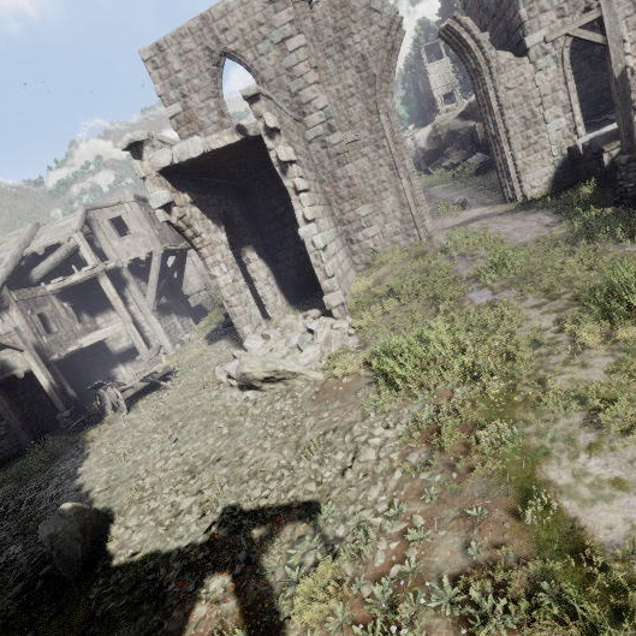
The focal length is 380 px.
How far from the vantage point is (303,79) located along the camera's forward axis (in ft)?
47.7

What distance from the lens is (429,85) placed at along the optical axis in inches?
1963

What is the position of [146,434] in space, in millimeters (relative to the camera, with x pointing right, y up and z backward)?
(-4572, -3153, -10541)

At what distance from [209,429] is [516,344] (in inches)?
261

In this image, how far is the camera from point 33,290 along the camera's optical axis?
17.3 meters

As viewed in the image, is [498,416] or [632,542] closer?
[632,542]

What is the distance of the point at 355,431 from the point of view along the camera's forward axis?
6214 millimetres

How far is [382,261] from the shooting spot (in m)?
15.1

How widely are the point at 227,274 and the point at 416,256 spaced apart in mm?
6796

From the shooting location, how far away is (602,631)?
2545mm

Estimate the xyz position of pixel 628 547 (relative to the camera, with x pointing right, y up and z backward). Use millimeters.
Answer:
(2518, -1862, -2883)

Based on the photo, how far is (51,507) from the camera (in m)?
9.06

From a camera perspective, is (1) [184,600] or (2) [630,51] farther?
(2) [630,51]

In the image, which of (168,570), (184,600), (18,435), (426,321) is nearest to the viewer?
(184,600)

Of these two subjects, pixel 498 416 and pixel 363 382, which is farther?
pixel 363 382

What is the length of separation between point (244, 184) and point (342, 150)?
416cm

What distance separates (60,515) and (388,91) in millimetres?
15810

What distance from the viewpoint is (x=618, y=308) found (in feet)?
18.3

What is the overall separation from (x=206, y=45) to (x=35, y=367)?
13526 millimetres

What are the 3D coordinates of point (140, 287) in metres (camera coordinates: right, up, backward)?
(-9.36, 1.55, -21.21)

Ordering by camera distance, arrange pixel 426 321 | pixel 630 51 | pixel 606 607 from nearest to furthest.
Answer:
pixel 606 607, pixel 426 321, pixel 630 51

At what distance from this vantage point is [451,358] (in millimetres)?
6513

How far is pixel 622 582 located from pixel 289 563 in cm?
328
